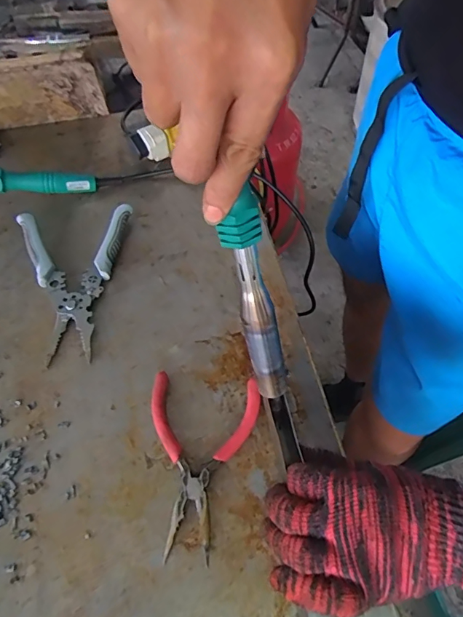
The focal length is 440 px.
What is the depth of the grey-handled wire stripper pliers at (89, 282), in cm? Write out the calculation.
Opposite edges: (129, 205), (47, 367)
Real size across the view ~ 19.1 cm
Apparent size = sqrt((129 - 47)**2 + (367 - 205)**2) = 182 px
Depth = focal length * real size / apparent size = 440 * 19.1 / 182 = 46.2 cm
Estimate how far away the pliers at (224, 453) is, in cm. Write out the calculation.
Opposite edges: (253, 378), (164, 562)
Real size across the view ~ 17.1 cm
Apparent size = sqrt((253 - 164)**2 + (562 - 378)**2) = 204 px
Depth = focal length * real size / apparent size = 440 * 17.1 / 204 = 36.9 cm
